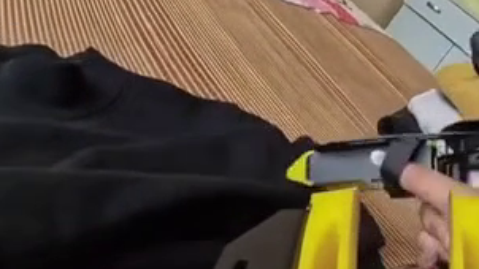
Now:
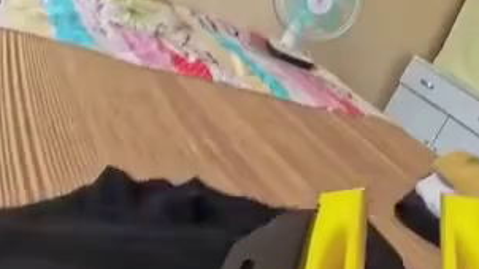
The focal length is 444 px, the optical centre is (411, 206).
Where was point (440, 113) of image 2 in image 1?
[445, 39]
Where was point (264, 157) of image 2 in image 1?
[220, 41]
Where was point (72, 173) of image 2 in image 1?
out of view
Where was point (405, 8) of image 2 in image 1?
out of view
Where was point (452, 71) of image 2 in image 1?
out of view
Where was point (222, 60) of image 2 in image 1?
out of view
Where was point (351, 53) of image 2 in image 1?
out of view
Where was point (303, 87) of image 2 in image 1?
out of view
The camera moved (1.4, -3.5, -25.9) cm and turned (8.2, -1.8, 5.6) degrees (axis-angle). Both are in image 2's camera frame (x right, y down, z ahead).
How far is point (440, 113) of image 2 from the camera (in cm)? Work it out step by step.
In image 1: (445, 39)
Lens distortion: too large to triangulate
Estimated depth ≈ 336.0 cm
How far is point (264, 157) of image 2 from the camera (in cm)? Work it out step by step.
In image 1: (220, 41)
Lens distortion: too large to triangulate
Estimated depth ≈ 99.8 cm
